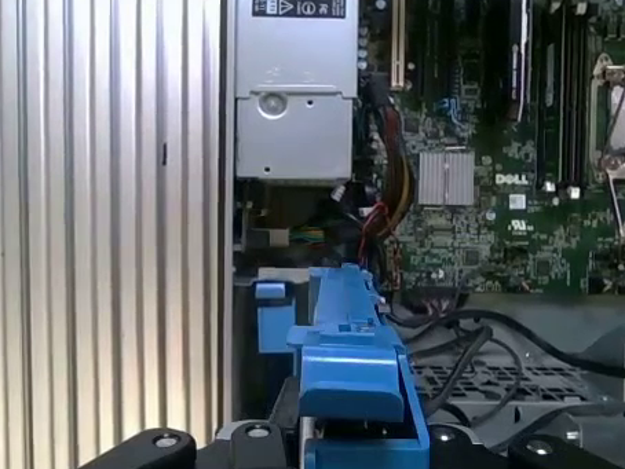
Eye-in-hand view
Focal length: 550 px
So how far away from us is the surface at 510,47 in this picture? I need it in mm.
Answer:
Somewhere near 369 millimeters.
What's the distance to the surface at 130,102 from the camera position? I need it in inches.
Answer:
I'd estimate 17.6 inches.
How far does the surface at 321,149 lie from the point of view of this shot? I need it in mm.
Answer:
I'd estimate 293 millimeters.
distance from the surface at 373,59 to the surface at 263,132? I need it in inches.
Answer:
7.1 inches or so.
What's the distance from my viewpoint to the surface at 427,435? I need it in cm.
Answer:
The surface at 427,435 sits about 10.3 centimeters away.
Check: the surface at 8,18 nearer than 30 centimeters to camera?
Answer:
No
